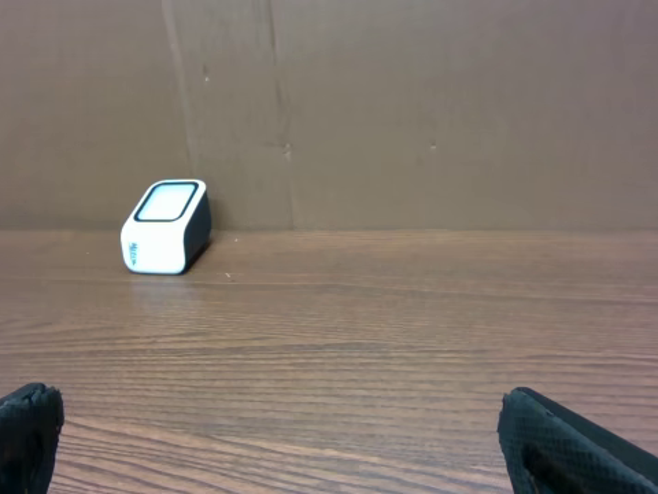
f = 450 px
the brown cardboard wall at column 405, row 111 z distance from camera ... 56.7 centimeters
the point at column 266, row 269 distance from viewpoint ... 54.9 centimeters
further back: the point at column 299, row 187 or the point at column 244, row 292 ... the point at column 299, row 187
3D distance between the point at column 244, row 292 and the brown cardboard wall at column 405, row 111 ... 29.9 centimeters
